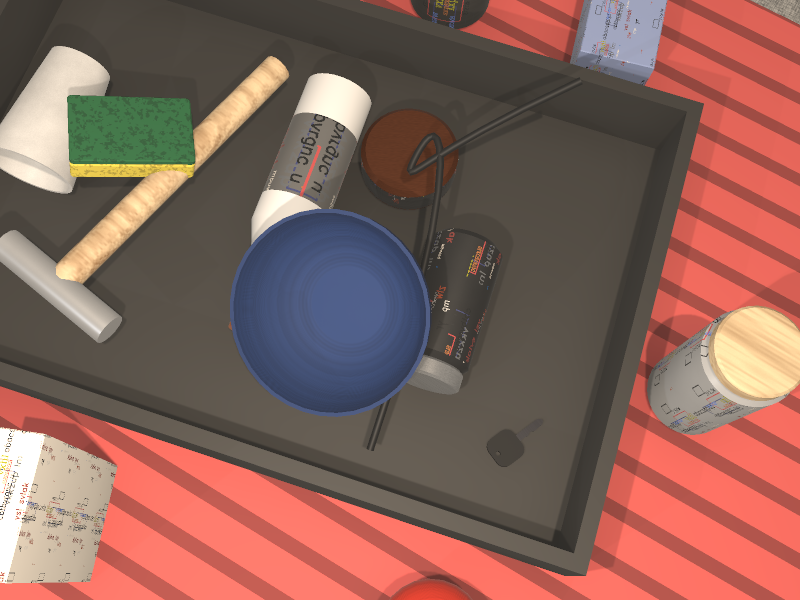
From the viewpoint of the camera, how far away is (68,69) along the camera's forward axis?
0.75 metres

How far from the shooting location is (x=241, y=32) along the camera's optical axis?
84.5 centimetres

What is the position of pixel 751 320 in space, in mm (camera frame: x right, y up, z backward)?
(242, -14, -619)

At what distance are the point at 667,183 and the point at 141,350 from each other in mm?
458

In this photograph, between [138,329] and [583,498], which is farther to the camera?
[138,329]

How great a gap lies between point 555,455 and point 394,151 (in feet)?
0.95

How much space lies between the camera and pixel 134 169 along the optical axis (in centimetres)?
72.8

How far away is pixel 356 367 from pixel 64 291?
0.767 ft

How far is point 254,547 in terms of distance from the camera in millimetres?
712

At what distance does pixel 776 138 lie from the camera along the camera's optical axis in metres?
0.83

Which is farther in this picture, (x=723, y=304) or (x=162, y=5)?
(x=162, y=5)

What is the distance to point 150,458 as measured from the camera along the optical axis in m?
0.73

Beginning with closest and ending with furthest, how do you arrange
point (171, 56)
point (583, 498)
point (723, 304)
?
point (583, 498) → point (723, 304) → point (171, 56)

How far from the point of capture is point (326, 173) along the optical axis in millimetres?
748

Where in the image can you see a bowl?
(330, 312)

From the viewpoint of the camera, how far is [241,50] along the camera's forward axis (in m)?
0.84

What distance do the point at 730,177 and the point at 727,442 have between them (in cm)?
24.3

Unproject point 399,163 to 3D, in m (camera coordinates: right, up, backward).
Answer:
(0.000, 0.117, -0.772)
